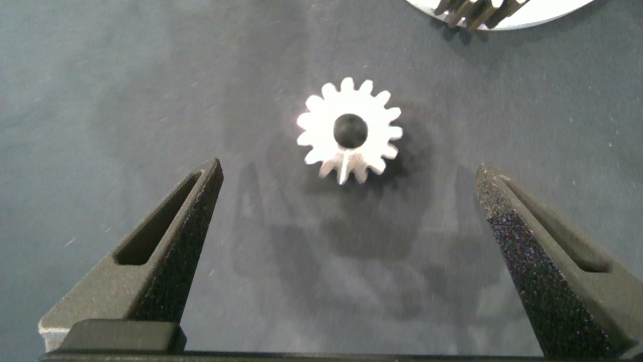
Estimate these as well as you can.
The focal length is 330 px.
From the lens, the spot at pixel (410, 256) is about 16 centimetres away.
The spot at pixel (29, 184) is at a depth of 17 centimetres.
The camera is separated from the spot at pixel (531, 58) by 15 centimetres.
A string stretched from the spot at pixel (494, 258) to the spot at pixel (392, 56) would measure 11 centimetres.
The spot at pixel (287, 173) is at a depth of 16 centimetres.
